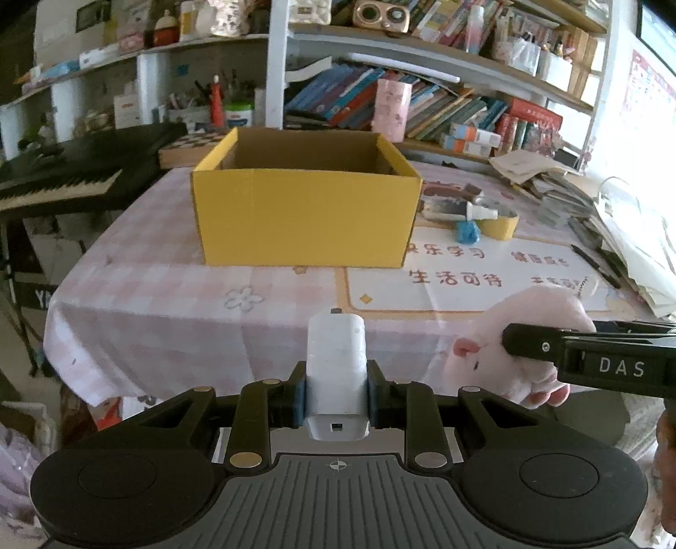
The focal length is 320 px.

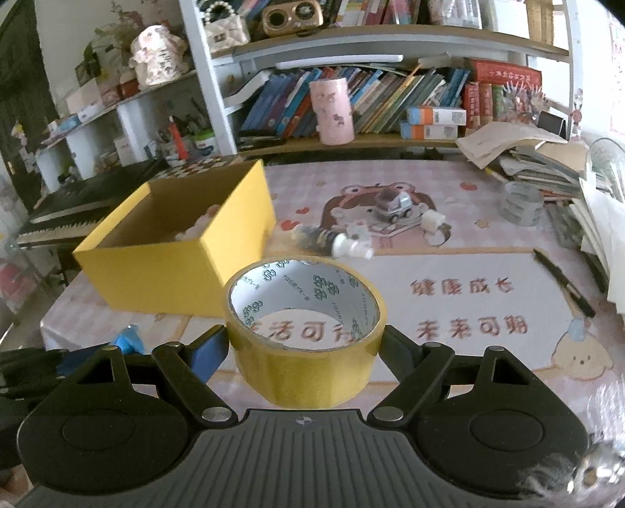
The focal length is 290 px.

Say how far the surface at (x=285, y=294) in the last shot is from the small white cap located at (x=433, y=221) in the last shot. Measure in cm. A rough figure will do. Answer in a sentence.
The direct distance between the surface at (x=285, y=294) in the last shot and the small white cap located at (x=433, y=221) in the last shot works out to 31 cm.
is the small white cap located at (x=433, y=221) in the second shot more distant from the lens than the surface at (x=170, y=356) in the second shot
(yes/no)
Yes.
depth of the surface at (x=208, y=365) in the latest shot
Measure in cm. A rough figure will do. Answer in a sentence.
The depth at the surface at (x=208, y=365) in the latest shot is 10 cm.
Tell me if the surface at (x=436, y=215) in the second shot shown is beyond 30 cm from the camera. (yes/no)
Yes.
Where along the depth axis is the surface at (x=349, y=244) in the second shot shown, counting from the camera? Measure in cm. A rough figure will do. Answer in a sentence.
In camera coordinates, the surface at (x=349, y=244) in the second shot shown has a depth of 37 cm.
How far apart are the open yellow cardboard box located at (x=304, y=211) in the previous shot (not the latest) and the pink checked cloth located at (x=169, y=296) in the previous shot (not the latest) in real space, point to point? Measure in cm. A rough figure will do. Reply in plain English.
Straight-line distance, the open yellow cardboard box located at (x=304, y=211) in the previous shot (not the latest) to the pink checked cloth located at (x=169, y=296) in the previous shot (not the latest): 17 cm.
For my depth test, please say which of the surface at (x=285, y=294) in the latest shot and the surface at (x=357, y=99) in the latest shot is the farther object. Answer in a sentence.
As for the surface at (x=285, y=294) in the latest shot and the surface at (x=357, y=99) in the latest shot, the farther away is the surface at (x=357, y=99) in the latest shot.
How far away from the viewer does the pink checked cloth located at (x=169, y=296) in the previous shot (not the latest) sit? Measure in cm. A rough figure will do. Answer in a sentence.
Measured from the camera, the pink checked cloth located at (x=169, y=296) in the previous shot (not the latest) is 30 cm away.
